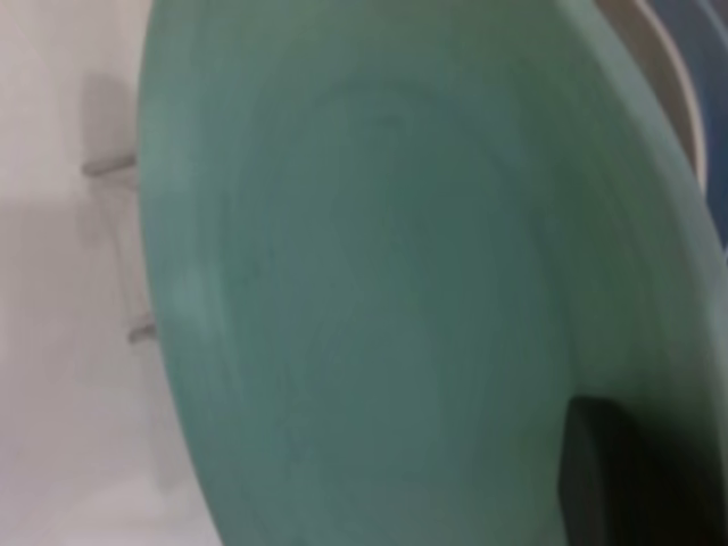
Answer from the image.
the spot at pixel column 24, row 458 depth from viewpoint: 333mm
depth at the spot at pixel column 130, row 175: 348mm
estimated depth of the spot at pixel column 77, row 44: 330mm
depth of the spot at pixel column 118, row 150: 344mm
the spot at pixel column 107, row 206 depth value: 343mm
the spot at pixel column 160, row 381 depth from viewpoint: 365mm
